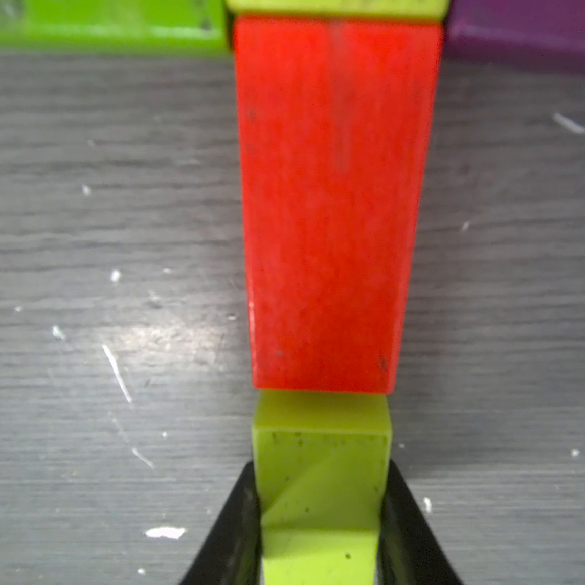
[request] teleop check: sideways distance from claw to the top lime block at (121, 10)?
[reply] Left by 1.1 in
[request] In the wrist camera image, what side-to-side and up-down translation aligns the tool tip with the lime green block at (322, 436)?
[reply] Left by 0.0 in; up by 1.2 in
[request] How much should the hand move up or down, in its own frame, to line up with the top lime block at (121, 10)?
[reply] Up by 3.9 in
